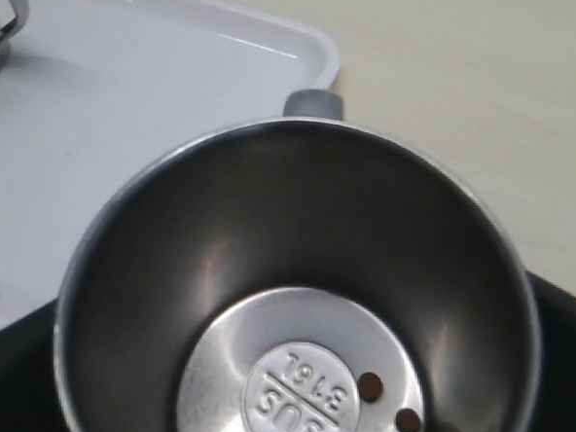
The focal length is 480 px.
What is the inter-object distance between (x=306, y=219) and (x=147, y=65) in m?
0.163

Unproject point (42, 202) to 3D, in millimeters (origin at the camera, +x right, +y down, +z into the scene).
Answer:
(-99, -5, 196)

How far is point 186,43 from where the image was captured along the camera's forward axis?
0.866ft

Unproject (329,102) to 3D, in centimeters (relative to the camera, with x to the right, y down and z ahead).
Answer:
(1.1, -3.1, 13.1)

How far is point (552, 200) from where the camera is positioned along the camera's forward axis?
198 mm

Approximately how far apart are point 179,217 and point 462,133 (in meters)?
0.155

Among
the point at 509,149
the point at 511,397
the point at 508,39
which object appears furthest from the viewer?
the point at 508,39

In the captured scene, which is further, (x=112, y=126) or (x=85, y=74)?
(x=85, y=74)

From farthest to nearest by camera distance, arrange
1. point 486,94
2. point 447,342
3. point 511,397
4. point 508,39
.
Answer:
point 508,39 → point 486,94 → point 447,342 → point 511,397

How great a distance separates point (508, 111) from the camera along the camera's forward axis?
231 millimetres

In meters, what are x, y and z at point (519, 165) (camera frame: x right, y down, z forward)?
(0.101, -0.022, 0.209)

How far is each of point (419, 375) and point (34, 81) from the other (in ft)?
0.767

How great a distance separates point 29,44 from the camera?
263 millimetres

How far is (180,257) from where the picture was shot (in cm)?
12.2

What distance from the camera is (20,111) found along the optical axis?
0.754ft

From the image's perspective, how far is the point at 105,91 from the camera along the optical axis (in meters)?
0.239

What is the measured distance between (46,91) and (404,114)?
0.177 meters

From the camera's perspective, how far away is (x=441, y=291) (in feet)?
0.340

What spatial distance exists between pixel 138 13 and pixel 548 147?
9.24 inches

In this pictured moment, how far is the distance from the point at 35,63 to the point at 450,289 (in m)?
0.244

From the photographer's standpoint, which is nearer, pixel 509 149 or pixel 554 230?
pixel 554 230

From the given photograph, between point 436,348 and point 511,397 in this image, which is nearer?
point 511,397

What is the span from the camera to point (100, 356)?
9.0 centimetres
